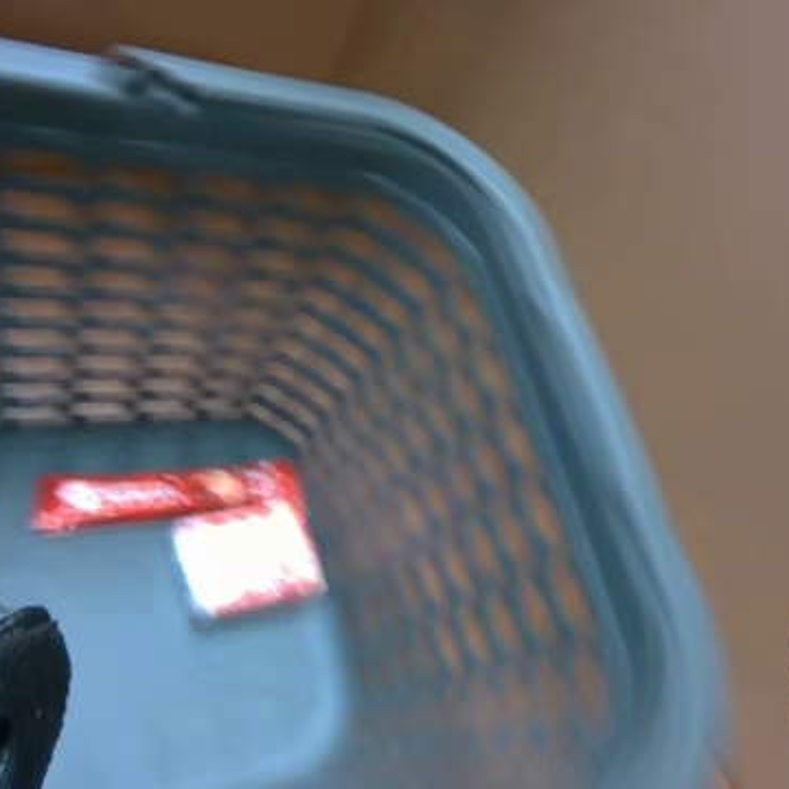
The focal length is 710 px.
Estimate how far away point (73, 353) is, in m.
0.39
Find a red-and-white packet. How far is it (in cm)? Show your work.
Position in the image: (246, 551)
Edges: (179, 557), (306, 525)
Size in the image = √((306 - 179)² + (557 - 525)²) = 131 px
Physical size ≈ 8.1 cm
Distance from the camera = focal length · physical size / size in the image = 710 · 8.1 / 131 = 43.9 cm
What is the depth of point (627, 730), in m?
0.25
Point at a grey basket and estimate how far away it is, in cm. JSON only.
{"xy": [75, 270], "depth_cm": 33.4}
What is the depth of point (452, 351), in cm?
35.1
